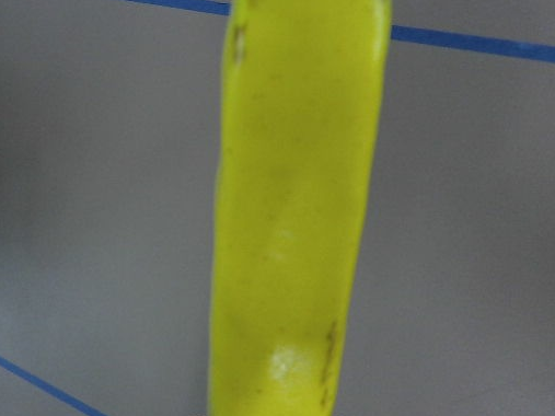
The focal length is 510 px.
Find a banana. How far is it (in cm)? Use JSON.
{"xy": [309, 21], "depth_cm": 9.7}
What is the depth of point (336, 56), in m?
0.099
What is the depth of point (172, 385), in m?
0.452
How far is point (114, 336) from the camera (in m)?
0.476
